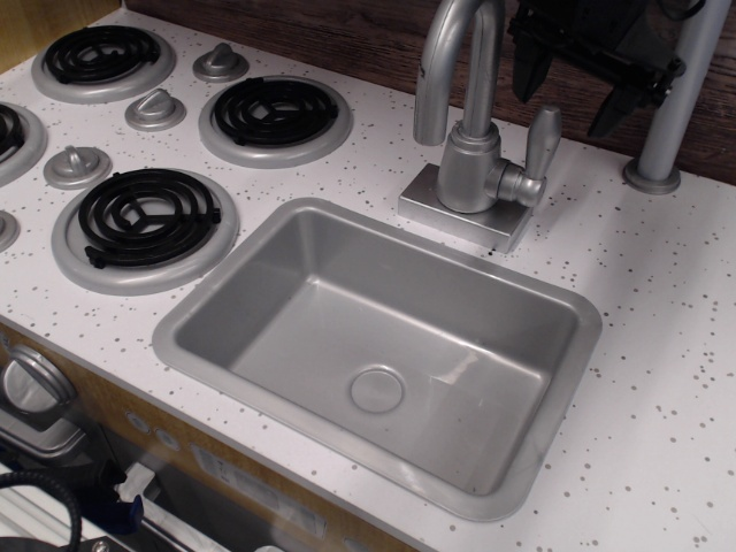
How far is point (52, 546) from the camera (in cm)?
26.4
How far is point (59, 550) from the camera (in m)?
0.263
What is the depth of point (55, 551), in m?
0.263
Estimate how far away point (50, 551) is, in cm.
26.3
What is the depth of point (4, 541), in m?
0.266
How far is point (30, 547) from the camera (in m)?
0.264
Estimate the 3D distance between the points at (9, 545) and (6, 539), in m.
0.003
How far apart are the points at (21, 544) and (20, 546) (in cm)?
0.1
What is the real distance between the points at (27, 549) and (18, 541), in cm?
0.5
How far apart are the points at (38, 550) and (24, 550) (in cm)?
0.5
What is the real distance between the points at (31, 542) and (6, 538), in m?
0.010
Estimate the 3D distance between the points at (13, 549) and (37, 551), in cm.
0.9
